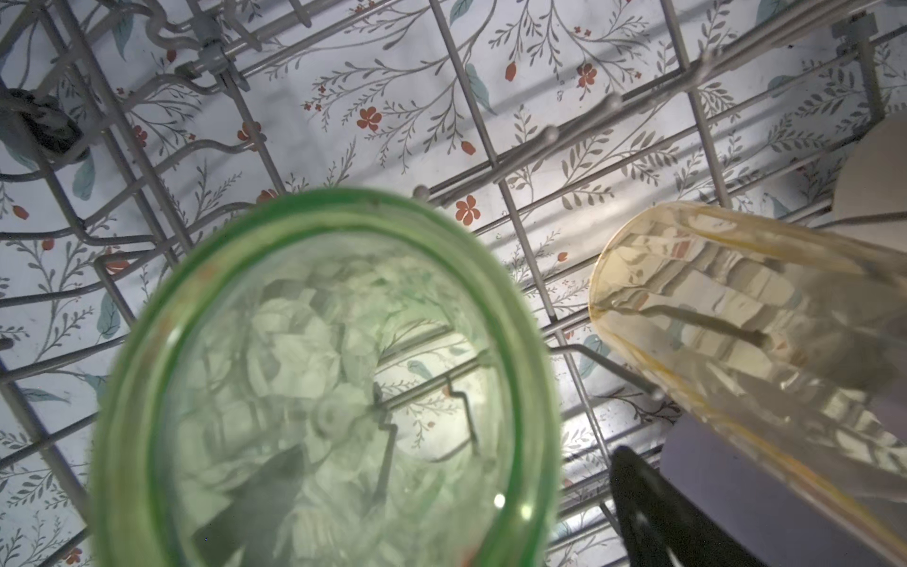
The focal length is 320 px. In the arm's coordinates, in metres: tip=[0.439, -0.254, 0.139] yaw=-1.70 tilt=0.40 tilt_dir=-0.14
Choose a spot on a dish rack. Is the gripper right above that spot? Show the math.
Dish rack: pixel (587, 494)
Spot straight below the gripper: (449, 351)
Gap right in the picture ≈ 0.099 m
Gap up in the picture ≈ -0.100 m
Picture right, in the arm's axes = (cos(yaw), sin(yaw)) = (cos(-1.70), sin(-1.70)) = (-0.129, -0.992)
Picture up, in the arm's axes = (-sin(yaw), cos(yaw)) = (0.992, -0.129)
Move = gap right × picture right + gap up × picture up = 0.099 × (-0.129, -0.992) + (-0.100) × (0.992, -0.129) = (-0.112, -0.085) m
Goal = tip + move = (0.439, -0.254) + (-0.112, -0.085) = (0.327, -0.339) m
Length of the move = √((-0.112)² + (-0.085)²) = 0.141 m
Lined up (within 0.02 m)? 0.141 ≥ 0.02, so no
